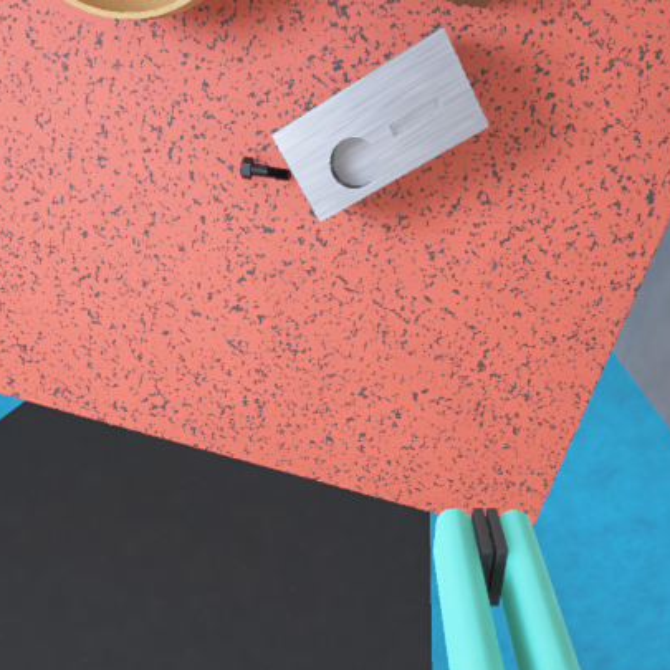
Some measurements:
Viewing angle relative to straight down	19°
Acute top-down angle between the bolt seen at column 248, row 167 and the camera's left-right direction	9°
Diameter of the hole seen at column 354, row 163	0.03 meters
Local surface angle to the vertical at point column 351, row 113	90°
